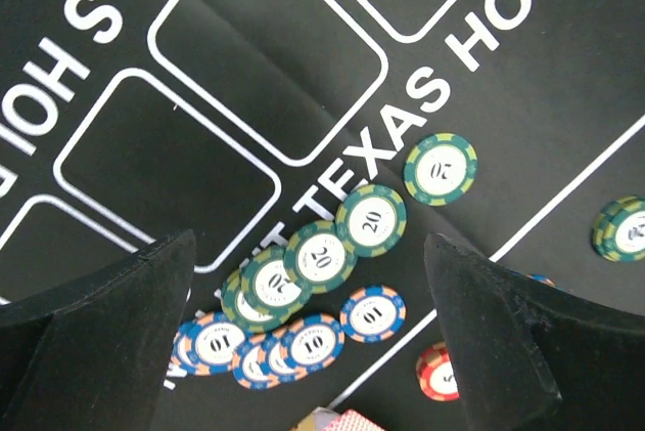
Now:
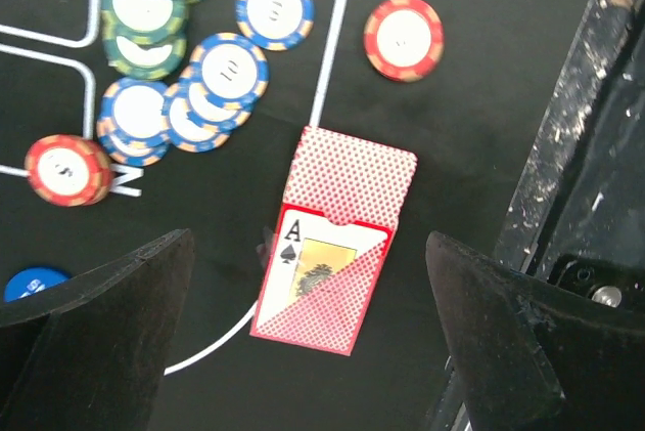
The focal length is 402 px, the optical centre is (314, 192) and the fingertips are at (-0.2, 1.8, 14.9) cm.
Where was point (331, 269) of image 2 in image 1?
out of view
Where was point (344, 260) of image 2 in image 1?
out of view
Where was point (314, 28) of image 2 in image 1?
[391, 337]
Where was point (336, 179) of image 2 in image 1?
out of view
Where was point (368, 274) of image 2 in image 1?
out of view
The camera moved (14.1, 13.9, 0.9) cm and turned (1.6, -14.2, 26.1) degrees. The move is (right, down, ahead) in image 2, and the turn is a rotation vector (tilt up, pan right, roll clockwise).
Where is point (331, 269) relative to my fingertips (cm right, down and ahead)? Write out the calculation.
Same point in image 1: out of view, so can't triangulate
Estimated depth ≈ 23.4 cm
Right of the camera = (x − centre x) × depth ÷ focal length = (331 − 314) × 23.4 ÷ 402 = 1.0 cm
Down from the camera = (y − centre y) × depth ÷ focal length = (269 − 192) × 23.4 ÷ 402 = 4.5 cm
From the fingertips = (right, down, depth) − fingertips = (1.0, 4.5, 23.4) − (-0.2, 1.8, 14.9) = (1.2, 2.7, 8.5) cm
Between the fingers? no
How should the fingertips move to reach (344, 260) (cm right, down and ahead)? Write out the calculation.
Same point in image 1: out of view, so can't triangulate
Estimated depth ≈ 23.2 cm
Right of the camera = (x − centre x) × depth ÷ focal length = (344 − 314) × 23.2 ÷ 402 = 1.7 cm
Down from the camera = (y − centre y) × depth ÷ focal length = (260 − 192) × 23.2 ÷ 402 = 3.9 cm
From the fingertips = (right, down, depth) − fingertips = (1.7, 3.9, 23.2) − (-0.2, 1.8, 14.9) = (1.9, 2.1, 8.3) cm
Between the fingers? no
